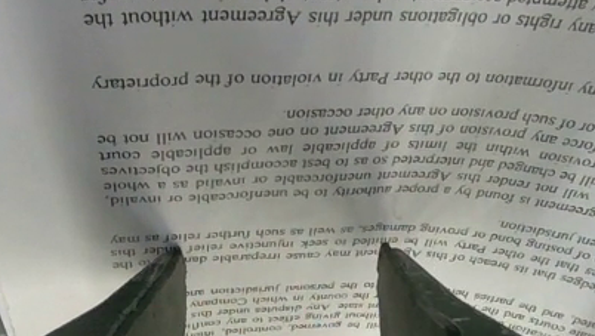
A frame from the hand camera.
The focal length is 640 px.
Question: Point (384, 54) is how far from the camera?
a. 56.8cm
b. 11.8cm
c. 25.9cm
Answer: b

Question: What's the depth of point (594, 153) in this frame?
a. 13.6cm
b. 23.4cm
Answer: a

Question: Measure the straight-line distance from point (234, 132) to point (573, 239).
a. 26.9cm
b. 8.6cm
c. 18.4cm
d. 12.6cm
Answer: b

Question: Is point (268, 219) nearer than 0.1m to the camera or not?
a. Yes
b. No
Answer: b

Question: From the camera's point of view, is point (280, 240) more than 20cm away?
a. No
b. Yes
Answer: a

